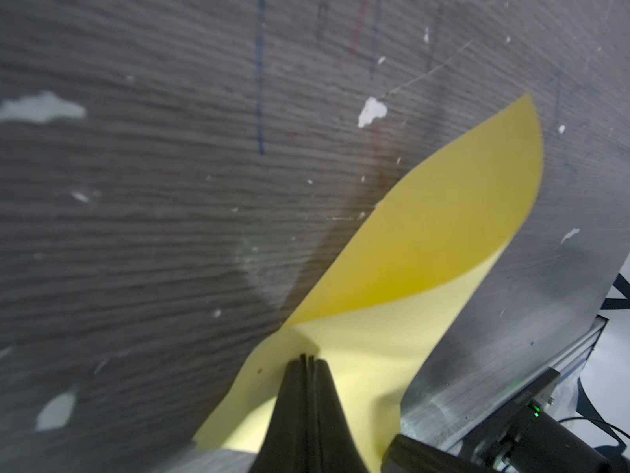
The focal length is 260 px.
**Estimate the distance from the camera to the surface at [188, 398]. Answer in centimetres. Leave out the unit.**
7.5

**Give me the range from the camera to the surface at [597, 111]. Answer in centimetres. Leave out the unit.**
16.0

**Can you tell how far the surface at [195, 363] is from the camera? Answer in centimetres. Leave out the unit.**
7.2

